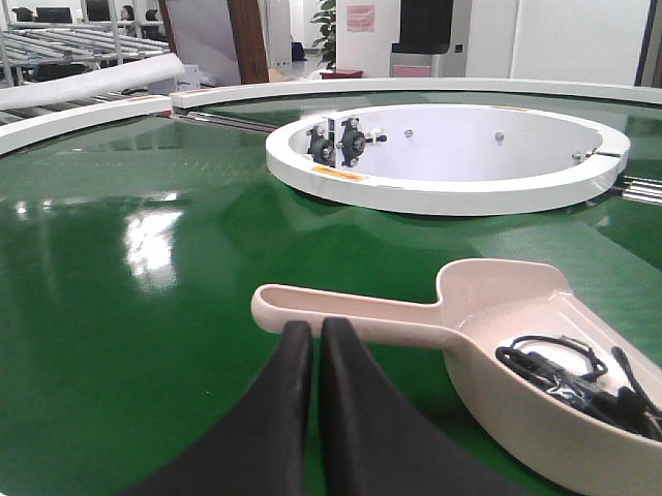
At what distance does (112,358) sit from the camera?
0.39 metres

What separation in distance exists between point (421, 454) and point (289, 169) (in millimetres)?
674

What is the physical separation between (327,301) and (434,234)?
12.57 inches

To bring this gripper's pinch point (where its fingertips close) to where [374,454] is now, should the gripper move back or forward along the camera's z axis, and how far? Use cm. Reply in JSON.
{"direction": "back", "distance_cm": 5.0}

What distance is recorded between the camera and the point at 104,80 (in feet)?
5.46

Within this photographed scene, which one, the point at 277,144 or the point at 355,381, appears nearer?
the point at 355,381

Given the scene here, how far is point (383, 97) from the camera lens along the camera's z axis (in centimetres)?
155.9

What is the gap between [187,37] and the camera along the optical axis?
83.01 inches

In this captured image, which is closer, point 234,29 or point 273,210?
point 273,210

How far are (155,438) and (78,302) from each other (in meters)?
0.20

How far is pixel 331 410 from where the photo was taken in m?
0.10

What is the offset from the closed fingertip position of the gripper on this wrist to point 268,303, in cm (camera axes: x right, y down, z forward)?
(-2.7, 1.5, 17.2)

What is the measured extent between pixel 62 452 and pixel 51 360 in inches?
3.94

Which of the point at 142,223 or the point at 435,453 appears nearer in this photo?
the point at 435,453

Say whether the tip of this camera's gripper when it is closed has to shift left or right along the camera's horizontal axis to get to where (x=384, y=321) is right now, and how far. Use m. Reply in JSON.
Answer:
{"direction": "right", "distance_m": 0.039}

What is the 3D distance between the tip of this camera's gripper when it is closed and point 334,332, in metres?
0.14

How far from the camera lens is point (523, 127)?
42.10 inches

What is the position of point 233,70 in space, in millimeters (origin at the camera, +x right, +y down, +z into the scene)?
(-321, -605, 2013)

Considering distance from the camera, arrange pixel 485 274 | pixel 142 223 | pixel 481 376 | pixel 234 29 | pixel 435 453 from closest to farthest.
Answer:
1. pixel 435 453
2. pixel 481 376
3. pixel 485 274
4. pixel 142 223
5. pixel 234 29

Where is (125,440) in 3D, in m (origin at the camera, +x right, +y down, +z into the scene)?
(-0.115, 0.131, 0.314)

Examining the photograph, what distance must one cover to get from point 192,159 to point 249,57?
3.822 ft

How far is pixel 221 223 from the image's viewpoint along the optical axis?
0.63 metres

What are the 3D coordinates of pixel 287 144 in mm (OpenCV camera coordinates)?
(-47, -135, 852)

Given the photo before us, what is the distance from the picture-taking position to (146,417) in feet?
1.09

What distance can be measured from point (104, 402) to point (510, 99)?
1.42 meters

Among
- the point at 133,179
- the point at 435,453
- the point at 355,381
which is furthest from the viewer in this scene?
the point at 133,179

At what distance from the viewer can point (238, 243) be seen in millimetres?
579
